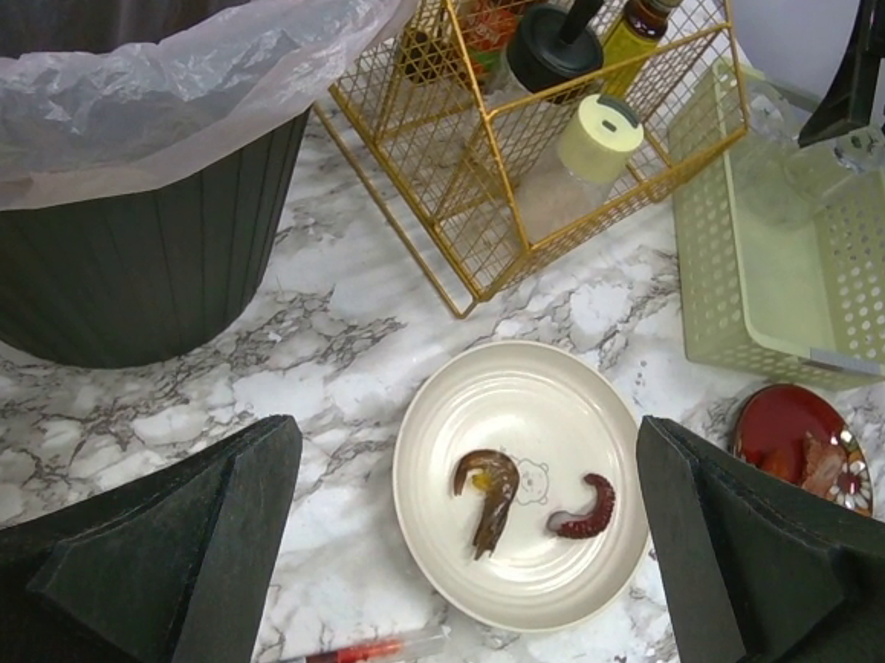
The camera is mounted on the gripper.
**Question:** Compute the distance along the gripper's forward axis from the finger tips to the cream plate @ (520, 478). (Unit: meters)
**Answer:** About 0.13 m.

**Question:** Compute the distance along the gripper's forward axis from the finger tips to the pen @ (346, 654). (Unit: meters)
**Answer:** About 0.01 m.

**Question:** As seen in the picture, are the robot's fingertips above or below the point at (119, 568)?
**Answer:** Above.

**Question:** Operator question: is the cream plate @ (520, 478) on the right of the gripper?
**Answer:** Yep.

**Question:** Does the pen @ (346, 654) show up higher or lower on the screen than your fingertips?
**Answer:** Lower.

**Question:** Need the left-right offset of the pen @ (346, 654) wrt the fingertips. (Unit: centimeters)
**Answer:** Left: 8 cm.

